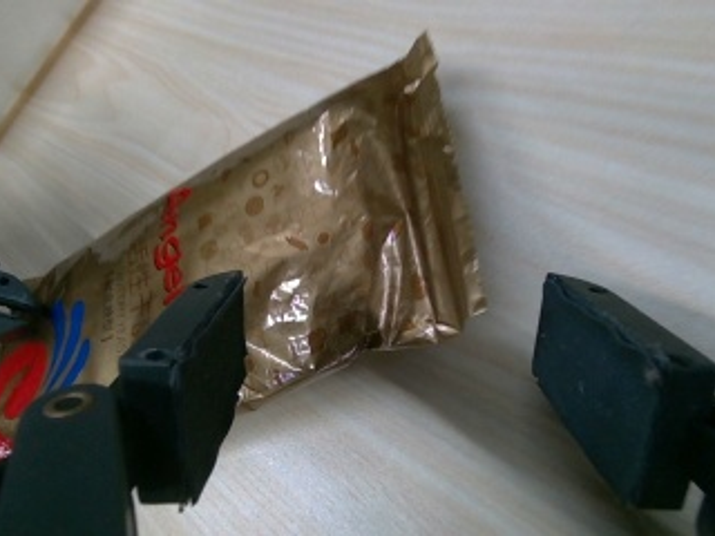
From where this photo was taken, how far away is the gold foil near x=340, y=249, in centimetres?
12.1 centimetres
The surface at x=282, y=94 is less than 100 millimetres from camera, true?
no
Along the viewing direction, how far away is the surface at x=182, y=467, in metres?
0.068 metres
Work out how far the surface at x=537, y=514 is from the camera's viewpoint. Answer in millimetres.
109 millimetres
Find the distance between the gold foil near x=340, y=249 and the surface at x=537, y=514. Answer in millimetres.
75 millimetres
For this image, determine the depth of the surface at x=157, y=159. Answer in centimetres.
20.9 centimetres
